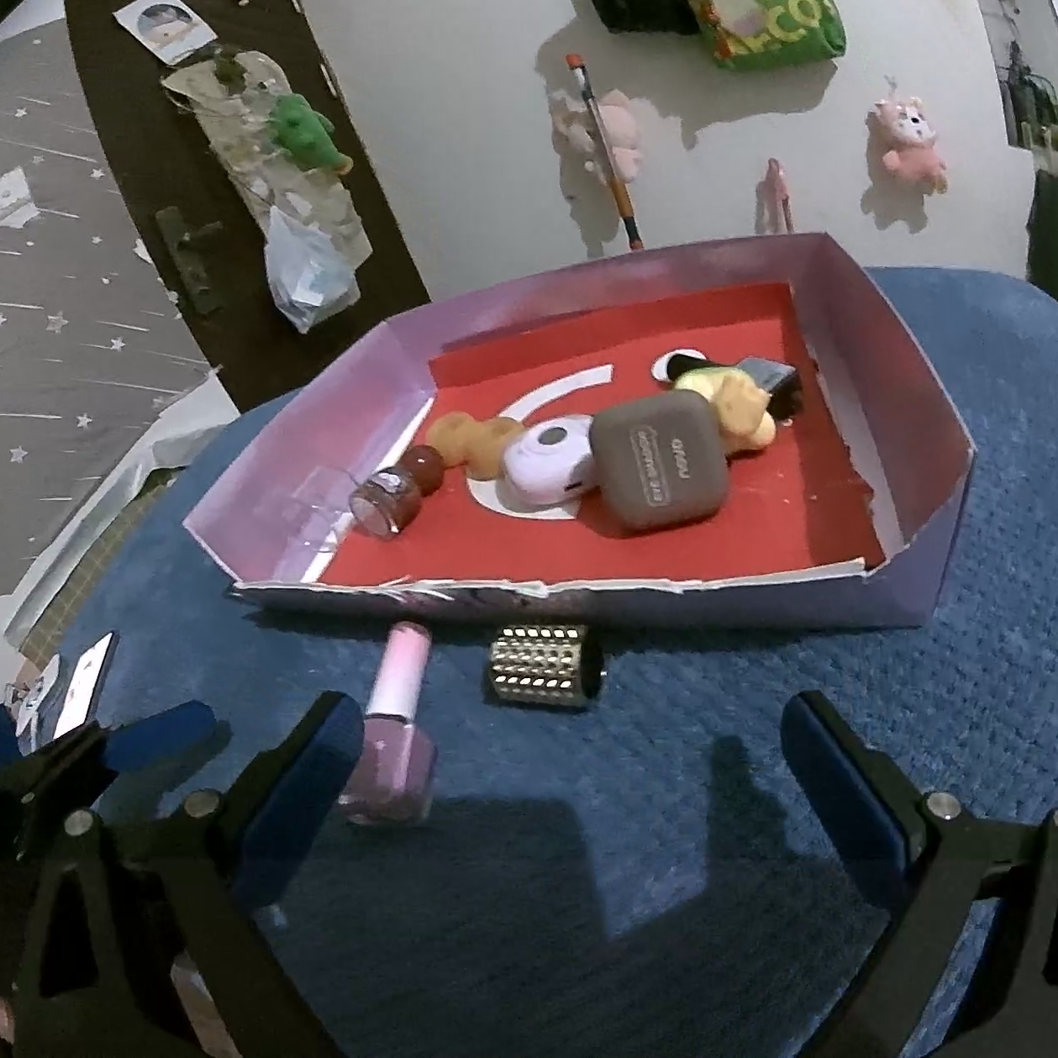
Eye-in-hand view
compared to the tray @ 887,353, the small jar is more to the left in this shot.
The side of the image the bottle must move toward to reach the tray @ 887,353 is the right.
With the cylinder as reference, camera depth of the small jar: farther.
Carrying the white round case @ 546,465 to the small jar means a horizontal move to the left in the frame.
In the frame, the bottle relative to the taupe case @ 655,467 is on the left.
